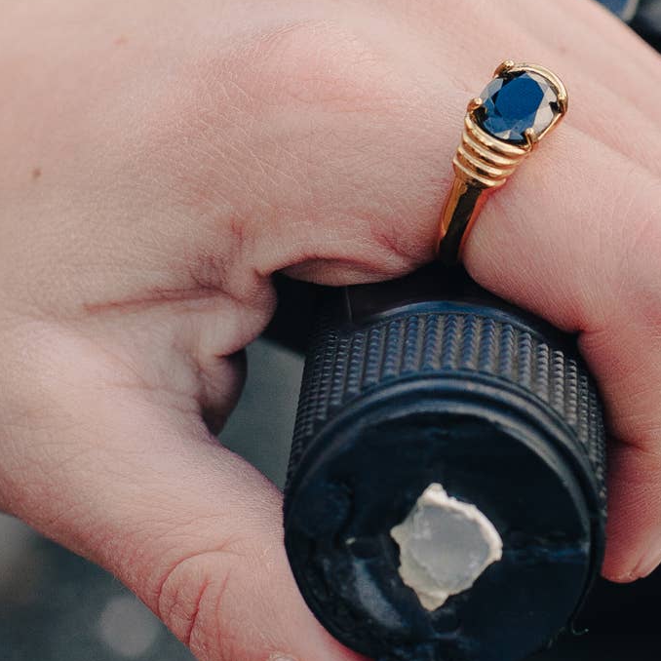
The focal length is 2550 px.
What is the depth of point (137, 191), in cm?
28.5
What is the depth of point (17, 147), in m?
0.297
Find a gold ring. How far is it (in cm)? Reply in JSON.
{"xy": [497, 143], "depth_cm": 26.5}
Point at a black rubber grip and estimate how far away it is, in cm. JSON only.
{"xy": [460, 442], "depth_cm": 25.8}
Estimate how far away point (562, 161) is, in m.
0.272
